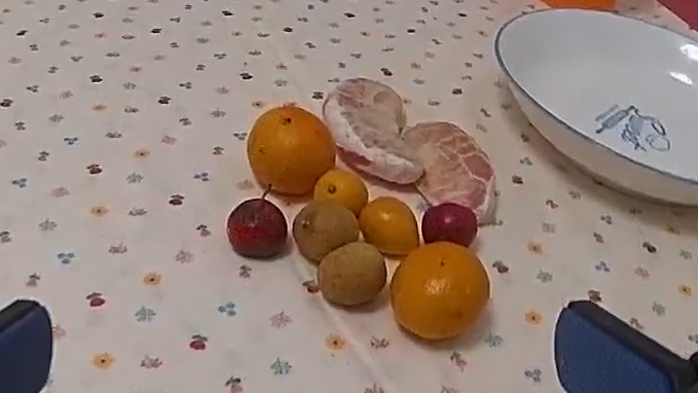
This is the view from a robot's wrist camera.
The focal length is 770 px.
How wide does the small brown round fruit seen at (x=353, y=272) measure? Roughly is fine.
0.03 m
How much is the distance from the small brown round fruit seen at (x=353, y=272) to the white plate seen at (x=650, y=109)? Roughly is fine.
0.28 m
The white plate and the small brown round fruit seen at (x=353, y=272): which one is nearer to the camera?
the small brown round fruit
